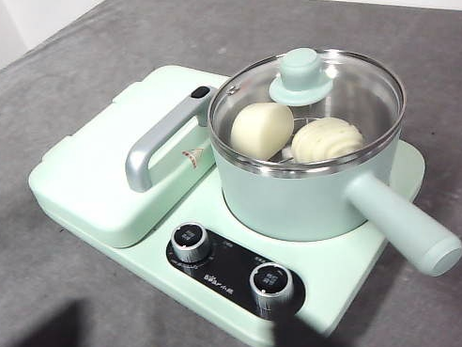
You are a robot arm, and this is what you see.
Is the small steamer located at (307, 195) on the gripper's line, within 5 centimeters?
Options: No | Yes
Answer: No
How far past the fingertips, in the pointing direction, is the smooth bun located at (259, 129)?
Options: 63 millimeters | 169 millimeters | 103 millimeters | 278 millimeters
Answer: 278 millimeters
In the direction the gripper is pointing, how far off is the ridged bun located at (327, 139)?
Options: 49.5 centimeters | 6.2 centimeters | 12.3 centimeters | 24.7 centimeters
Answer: 24.7 centimeters
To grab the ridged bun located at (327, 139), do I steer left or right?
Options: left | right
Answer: right
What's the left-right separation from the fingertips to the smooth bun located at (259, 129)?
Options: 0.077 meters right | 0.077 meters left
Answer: 0.077 meters right
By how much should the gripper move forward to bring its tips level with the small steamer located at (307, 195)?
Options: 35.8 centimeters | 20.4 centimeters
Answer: 20.4 centimeters
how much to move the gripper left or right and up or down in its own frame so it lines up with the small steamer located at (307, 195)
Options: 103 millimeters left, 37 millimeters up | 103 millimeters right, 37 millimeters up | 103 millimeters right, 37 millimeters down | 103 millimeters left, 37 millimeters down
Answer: 103 millimeters right, 37 millimeters down
